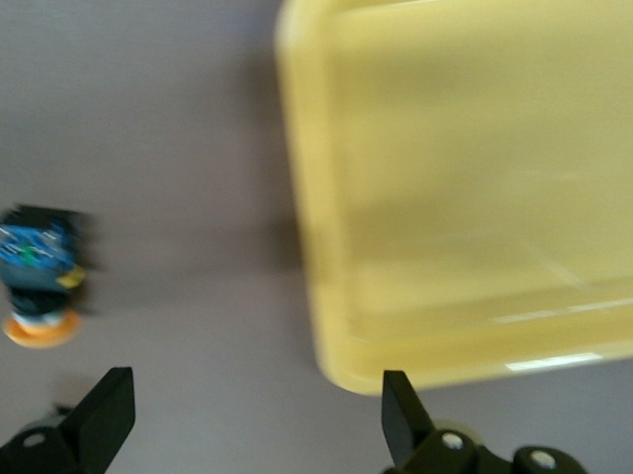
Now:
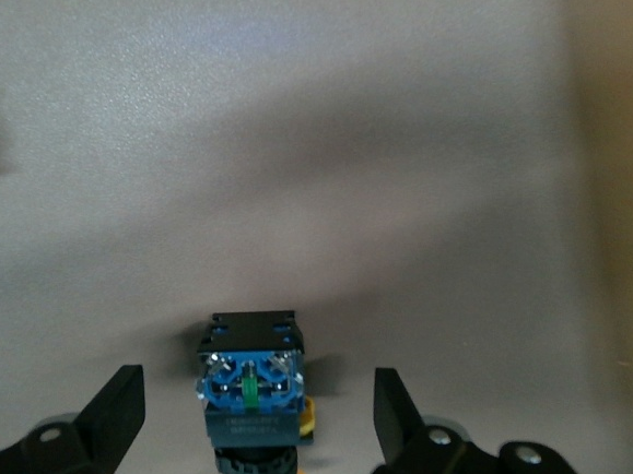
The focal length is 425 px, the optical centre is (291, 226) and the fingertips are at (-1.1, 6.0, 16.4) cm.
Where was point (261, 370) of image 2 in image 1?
[38, 243]
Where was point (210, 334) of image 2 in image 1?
[9, 217]
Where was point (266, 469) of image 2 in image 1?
[39, 304]
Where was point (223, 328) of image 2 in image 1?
[19, 214]
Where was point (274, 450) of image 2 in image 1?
[46, 293]
